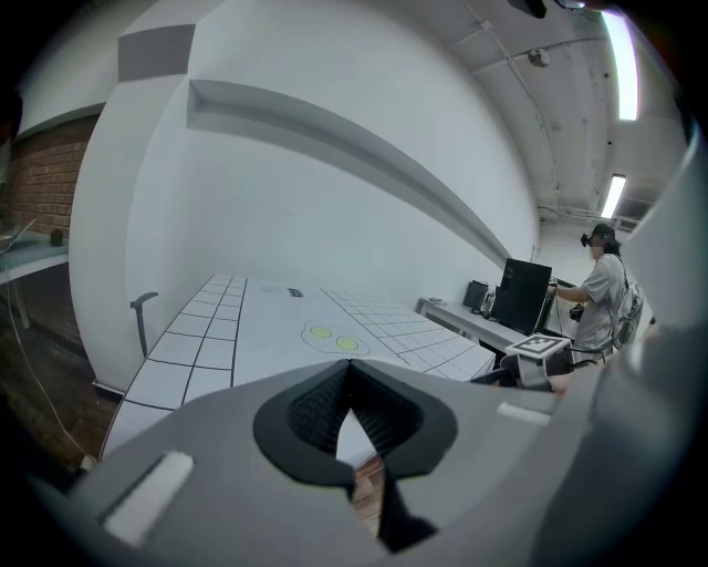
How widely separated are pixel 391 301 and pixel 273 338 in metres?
0.624

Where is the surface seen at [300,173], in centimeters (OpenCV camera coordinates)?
(-22.6, -46.8, 62.5)

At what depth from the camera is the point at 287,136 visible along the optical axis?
0.552 m

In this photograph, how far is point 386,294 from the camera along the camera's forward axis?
1006mm

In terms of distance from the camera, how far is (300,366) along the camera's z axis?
0.754 feet

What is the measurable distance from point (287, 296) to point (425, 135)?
105.3 centimetres

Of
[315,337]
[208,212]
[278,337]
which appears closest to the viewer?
[278,337]

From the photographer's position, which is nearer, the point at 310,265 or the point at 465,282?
the point at 310,265

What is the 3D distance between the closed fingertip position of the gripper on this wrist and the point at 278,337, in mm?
235

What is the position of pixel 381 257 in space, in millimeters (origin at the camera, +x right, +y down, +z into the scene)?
(157, -139, 920)

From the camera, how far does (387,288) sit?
3.280ft

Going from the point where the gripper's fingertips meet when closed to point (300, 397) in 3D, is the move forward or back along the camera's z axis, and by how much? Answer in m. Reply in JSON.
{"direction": "back", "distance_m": 0.045}

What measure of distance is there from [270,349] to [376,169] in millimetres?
913

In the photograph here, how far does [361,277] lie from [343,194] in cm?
43.0

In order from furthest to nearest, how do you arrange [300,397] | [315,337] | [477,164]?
[477,164] > [315,337] > [300,397]

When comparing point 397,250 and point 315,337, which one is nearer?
point 315,337

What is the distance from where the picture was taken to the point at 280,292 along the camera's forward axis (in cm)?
52.6

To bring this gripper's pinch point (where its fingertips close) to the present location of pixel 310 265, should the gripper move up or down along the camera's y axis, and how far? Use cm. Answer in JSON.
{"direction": "up", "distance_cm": 13.1}

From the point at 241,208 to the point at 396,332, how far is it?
720mm

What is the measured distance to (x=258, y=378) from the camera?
0.181 meters

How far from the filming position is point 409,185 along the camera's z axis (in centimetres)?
88.9

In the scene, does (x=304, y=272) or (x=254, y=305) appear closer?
(x=254, y=305)

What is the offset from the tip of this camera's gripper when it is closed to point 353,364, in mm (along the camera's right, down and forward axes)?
(-8, -1, -10)

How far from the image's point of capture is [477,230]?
1356 millimetres

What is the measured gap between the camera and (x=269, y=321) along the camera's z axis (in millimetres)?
328

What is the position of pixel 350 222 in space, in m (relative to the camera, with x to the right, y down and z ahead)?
(-0.014, -0.293, 0.784)

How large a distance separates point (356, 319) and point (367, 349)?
0.150m
